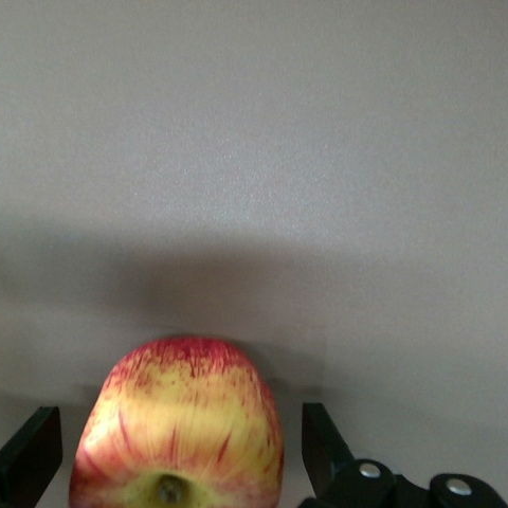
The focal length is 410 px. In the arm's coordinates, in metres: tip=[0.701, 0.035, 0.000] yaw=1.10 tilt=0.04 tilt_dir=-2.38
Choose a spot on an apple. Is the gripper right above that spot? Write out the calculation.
Apple: pixel (181, 433)
Spot straight below the gripper: (183, 413)
Gap right in the picture ~ 0.004 m
Gap up in the picture ~ 0.014 m, ignoring height (the point only appears below the landing spot because of the viewpoint)
Picture right, in the arm's axes = (cos(yaw), sin(yaw)) = (cos(1.10), sin(1.10)) = (0.454, 0.891)
Picture up, in the arm's axes = (-sin(yaw), cos(yaw)) = (-0.891, 0.454)
Move = gap right * picture right + gap up * picture up = 0.004 * (0.454, 0.891) + 0.014 * (-0.891, 0.454) = (-0.011, 0.010) m
New position = tip + move = (0.701, 0.035) + (-0.011, 0.010) = (0.690, 0.045) m
Distance to move = sqrt((-0.011)**2 + 0.010**2) = 0.015 m
Lined up (within 0.02 m)? 0.015 < 0.02, so yes
